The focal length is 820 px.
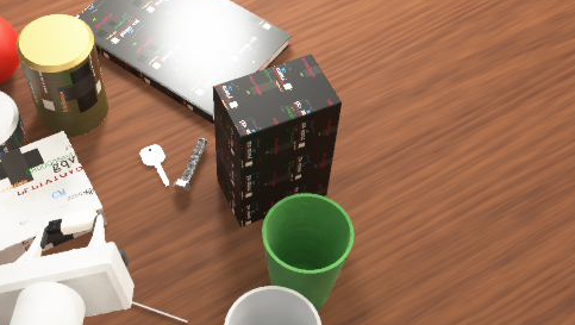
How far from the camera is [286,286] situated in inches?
27.55

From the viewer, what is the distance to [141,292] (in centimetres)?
76.1

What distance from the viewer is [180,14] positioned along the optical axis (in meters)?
0.944

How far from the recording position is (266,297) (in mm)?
689

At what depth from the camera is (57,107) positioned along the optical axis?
0.814 m

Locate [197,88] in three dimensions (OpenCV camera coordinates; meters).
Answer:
(-0.097, -0.079, 0.884)

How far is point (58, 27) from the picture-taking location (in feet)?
2.612

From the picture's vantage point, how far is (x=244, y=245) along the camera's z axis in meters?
0.794

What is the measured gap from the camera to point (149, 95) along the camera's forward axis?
89.4 centimetres

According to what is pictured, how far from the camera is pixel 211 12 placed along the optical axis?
3.113 feet

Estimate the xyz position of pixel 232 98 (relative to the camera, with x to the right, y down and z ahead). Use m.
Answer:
(-0.047, -0.055, 0.706)

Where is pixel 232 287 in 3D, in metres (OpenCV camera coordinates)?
(-0.052, 0.118, 0.768)
